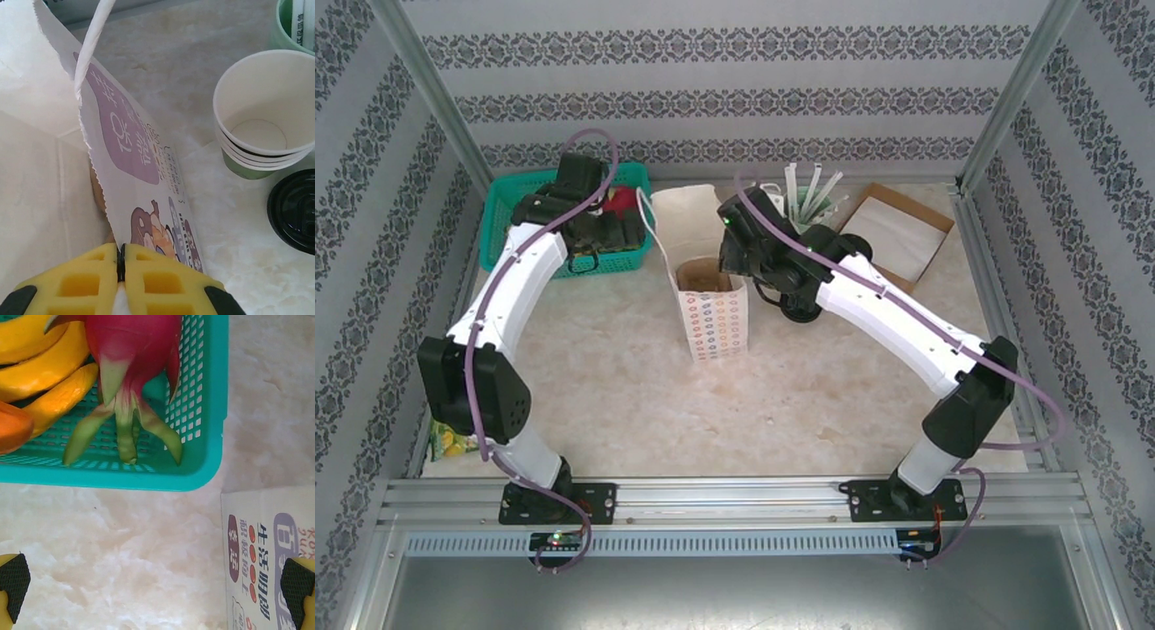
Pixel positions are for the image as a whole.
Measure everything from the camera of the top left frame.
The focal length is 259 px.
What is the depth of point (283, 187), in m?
0.281
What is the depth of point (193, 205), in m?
0.344
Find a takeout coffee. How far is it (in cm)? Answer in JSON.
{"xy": [303, 211], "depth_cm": 28.2}
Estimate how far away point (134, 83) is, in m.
0.428
